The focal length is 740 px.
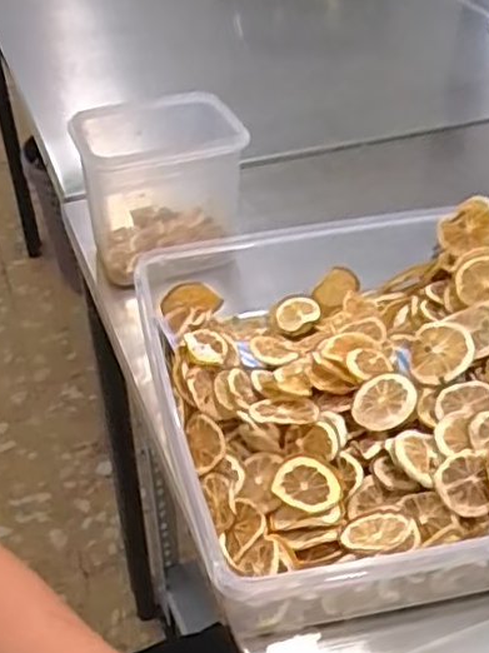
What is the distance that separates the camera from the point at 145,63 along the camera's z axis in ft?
3.62

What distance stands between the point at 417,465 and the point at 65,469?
1.07 meters

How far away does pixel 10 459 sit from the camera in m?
1.39

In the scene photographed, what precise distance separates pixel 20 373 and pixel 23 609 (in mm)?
1317

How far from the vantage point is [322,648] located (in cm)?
38.7

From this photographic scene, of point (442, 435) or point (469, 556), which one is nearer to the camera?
point (469, 556)

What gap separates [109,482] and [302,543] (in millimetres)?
1005

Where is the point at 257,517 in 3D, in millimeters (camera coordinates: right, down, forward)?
(7, 108, 412)

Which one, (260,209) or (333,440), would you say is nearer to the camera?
(333,440)

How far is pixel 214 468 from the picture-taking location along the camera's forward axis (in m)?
0.43

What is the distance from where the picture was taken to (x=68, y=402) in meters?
1.51

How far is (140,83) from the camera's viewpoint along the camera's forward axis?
44.61 inches

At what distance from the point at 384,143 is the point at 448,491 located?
48.8 centimetres

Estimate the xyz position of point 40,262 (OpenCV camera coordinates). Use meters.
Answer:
(-0.512, -0.159, 1.859)

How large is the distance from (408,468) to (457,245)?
0.22 metres

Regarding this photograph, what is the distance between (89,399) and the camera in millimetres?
1527

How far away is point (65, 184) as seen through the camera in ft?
2.43

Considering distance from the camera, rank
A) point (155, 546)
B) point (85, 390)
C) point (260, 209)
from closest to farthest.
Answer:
point (260, 209)
point (155, 546)
point (85, 390)

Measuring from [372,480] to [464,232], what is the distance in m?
0.23

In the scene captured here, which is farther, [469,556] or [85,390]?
[85,390]

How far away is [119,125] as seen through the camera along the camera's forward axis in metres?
0.60

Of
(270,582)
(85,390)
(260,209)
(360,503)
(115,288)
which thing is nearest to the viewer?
(270,582)

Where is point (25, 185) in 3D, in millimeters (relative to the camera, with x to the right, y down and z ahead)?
(-501, -319, 1706)
